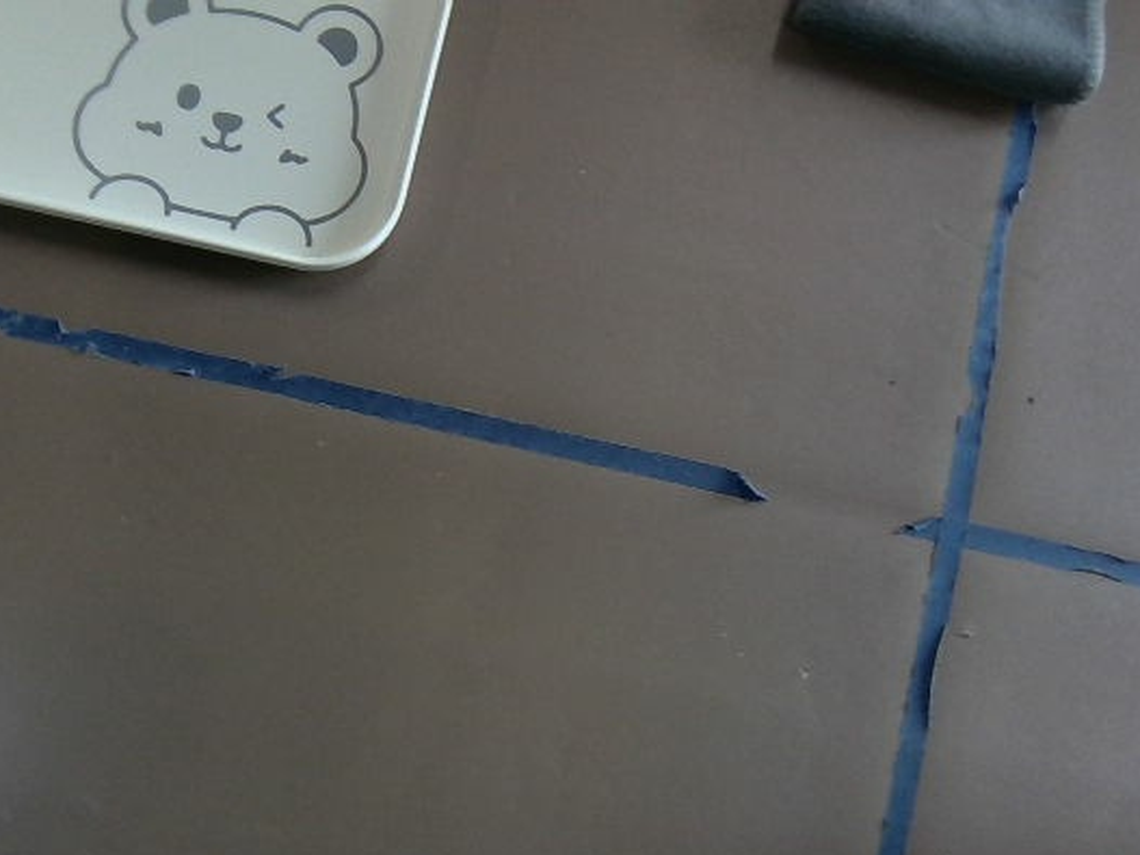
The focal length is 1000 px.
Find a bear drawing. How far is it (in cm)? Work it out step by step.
Pixel: (221, 117)
Edge pixels: (88, 95), (359, 128)
Size in pixels = √((359 - 88)² + (128 - 95)²) = 273 px
Actual size ≈ 10.4 cm
Distance = focal length · actual size / size in pixels = 1000 · 10.4 / 273 = 38.1 cm
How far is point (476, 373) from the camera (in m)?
0.380
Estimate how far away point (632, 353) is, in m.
0.384
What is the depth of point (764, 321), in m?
0.388
